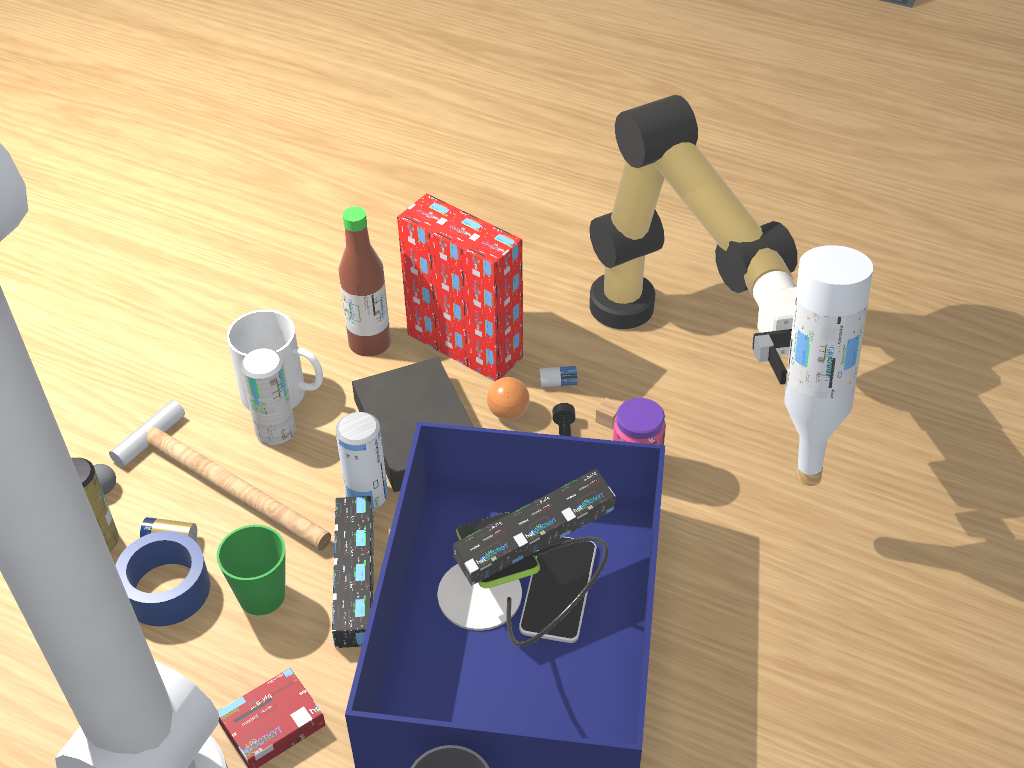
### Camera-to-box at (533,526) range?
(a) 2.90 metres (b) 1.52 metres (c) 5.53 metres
(b) 1.52 metres

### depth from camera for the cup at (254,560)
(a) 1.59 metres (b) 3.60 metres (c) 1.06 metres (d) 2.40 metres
(a) 1.59 metres

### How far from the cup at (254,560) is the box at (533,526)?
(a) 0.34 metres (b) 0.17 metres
(a) 0.34 metres

